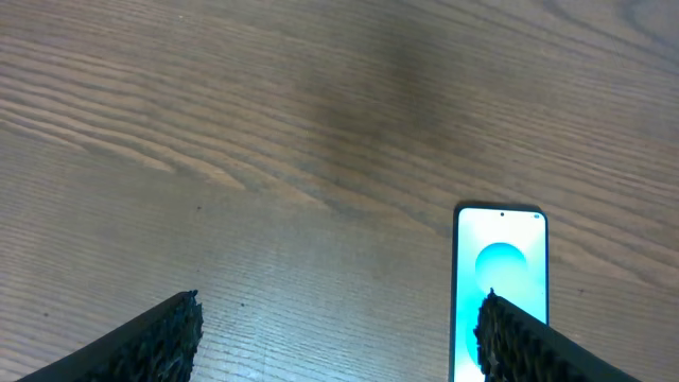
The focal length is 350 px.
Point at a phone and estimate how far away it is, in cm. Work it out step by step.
Location: (501, 261)
Edge pixels: (452, 291), (547, 293)
Size in the image = sqrt((547 - 452)**2 + (293 - 291)**2) = 95 px
Actual size ~ 7.8 cm
Distance from the camera = focal length * actual size / size in the image = 350 * 7.8 / 95 = 28.7 cm
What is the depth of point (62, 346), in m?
0.27
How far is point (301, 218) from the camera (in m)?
0.29
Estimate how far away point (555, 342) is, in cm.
6.8
